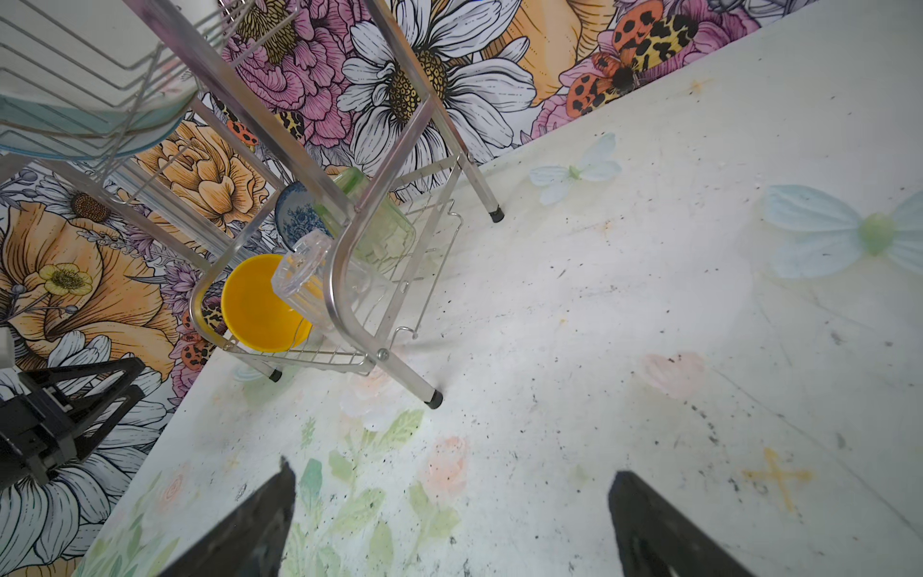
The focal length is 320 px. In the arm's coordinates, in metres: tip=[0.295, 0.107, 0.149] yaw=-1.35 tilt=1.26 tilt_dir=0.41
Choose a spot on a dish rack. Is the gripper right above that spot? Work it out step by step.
Dish rack: pixel (370, 339)
Where the gripper would land: (580, 553)
Error right in the picture ≈ -0.095 m
Error up in the picture ≈ 0.119 m
Picture right, in the arm's axes = (cos(yaw), sin(yaw)) = (cos(-1.35), sin(-1.35)) = (0.219, -0.976)
Picture up, in the arm's axes = (-sin(yaw), cos(yaw)) = (0.976, 0.219)
Move = error right · picture right + error up · picture up = -0.095 · (0.219, -0.976) + 0.119 · (0.976, 0.219) = (0.095, 0.119) m
Goal = tip + move = (0.295, 0.107) + (0.095, 0.119) = (0.390, 0.226) m
Length of the move = √(0.095² + 0.119²) = 0.152 m
Lined up (within 0.02 m)? 0.152 ≥ 0.02, so no
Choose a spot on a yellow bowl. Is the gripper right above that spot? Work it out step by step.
Yellow bowl: pixel (267, 327)
Where the gripper would land: (580, 553)
Error right in the picture ≈ -0.284 m
Error up in the picture ≈ 0.217 m
Picture right, in the arm's axes = (cos(yaw), sin(yaw)) = (cos(-1.35), sin(-1.35)) = (0.219, -0.976)
Picture up, in the arm's axes = (-sin(yaw), cos(yaw)) = (0.976, 0.219)
Move = error right · picture right + error up · picture up = -0.284 · (0.219, -0.976) + 0.217 · (0.976, 0.219) = (0.150, 0.325) m
Goal = tip + move = (0.295, 0.107) + (0.150, 0.325) = (0.445, 0.432) m
Length of the move = √(0.150² + 0.325²) = 0.358 m
Lined up (within 0.02 m)? 0.358 ≥ 0.02, so no
